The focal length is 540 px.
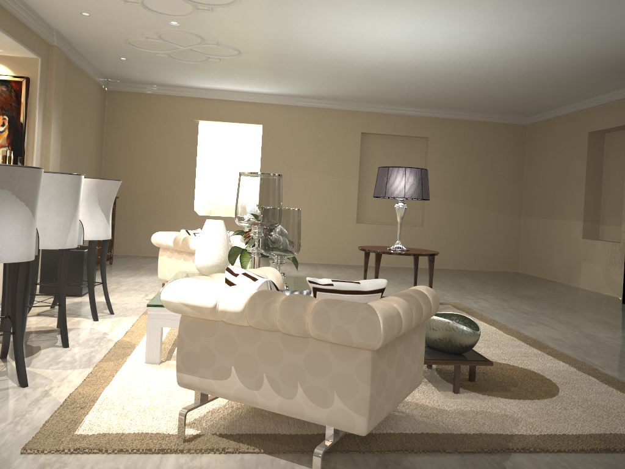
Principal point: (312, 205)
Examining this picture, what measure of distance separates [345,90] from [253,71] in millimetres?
1371

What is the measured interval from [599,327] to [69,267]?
4.24 metres

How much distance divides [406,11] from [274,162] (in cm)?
390

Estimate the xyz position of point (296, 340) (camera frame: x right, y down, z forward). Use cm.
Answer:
(-5, 43, 173)

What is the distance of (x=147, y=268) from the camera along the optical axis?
6.26 m

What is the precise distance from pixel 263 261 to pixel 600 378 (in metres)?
2.04

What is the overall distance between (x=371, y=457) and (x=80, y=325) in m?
2.29

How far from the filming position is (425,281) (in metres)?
6.46

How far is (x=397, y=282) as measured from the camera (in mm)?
6267

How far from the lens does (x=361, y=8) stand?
416 cm

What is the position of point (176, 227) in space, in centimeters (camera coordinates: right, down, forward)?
(-192, 31, 759)

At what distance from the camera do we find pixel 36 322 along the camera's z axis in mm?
3419

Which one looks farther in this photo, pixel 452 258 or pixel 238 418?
pixel 452 258

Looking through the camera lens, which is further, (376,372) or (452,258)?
(452,258)

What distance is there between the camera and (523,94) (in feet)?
22.1

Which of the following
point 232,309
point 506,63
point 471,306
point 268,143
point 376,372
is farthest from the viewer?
point 268,143

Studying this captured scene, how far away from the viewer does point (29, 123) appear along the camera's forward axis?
506cm

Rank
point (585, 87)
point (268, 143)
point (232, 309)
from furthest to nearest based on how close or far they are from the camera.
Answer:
point (268, 143) > point (585, 87) > point (232, 309)

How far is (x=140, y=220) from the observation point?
24.7 ft

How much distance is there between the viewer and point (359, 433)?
1.62 meters

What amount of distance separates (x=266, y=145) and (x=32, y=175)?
5.53 m

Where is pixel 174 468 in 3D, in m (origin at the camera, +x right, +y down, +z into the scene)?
(-0.43, 0.82, 1.68)

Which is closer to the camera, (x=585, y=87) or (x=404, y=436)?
(x=404, y=436)
